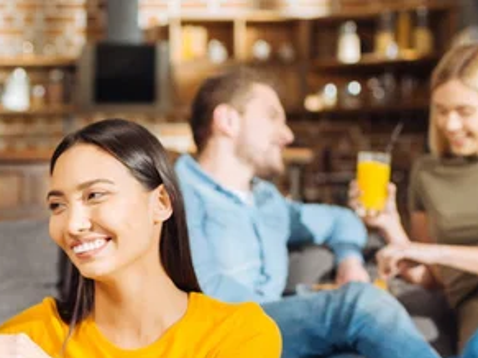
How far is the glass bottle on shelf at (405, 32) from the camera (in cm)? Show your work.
Endpoints: (404, 9), (402, 55)
Physical span ≈ 29.8 cm
Apparent span = √((404 - 402)² + (55 - 9)²) = 46 px
Focal length ≈ 1060 px
Depth = focal length × physical span / apparent span = 1060 × 29.8 / 46 = 686.7 cm
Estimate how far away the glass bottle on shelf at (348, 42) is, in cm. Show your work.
Endpoints: (348, 20), (348, 64)
Physical span ≈ 28.8 cm
Apparent span = 64 - 20 = 44 px
Depth = focal length × physical span / apparent span = 1060 × 28.8 / 44 = 693.8 cm
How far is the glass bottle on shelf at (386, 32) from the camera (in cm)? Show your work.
Endpoints: (387, 11), (386, 59)
Physical span ≈ 30.9 cm
Apparent span = √((387 - 386)² + (59 - 11)²) = 48 px
Depth = focal length × physical span / apparent span = 1060 × 30.9 / 48 = 682.4 cm
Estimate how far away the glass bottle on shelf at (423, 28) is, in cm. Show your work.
Endpoints: (423, 7), (422, 56)
Physical span ≈ 31.9 cm
Apparent span = √((423 - 422)² + (56 - 7)²) = 49 px
Depth = focal length × physical span / apparent span = 1060 × 31.9 / 49 = 690.1 cm
